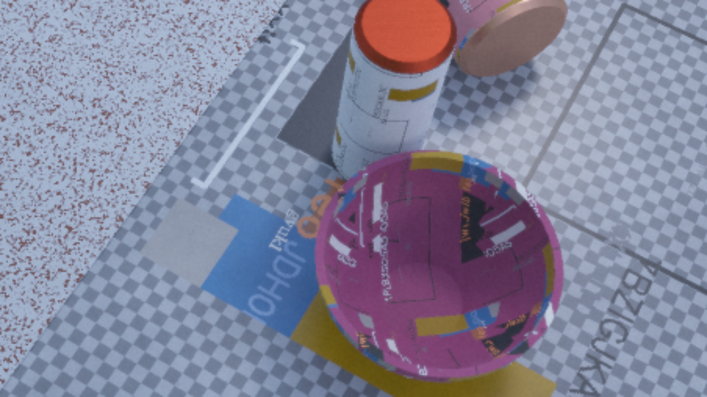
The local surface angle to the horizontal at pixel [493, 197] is 71 deg.
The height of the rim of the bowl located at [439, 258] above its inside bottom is 6 cm.
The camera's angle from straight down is 28 deg.
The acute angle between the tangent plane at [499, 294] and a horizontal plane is 49 deg.
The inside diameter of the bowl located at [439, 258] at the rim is 12 cm.
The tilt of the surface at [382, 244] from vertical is 44 deg.
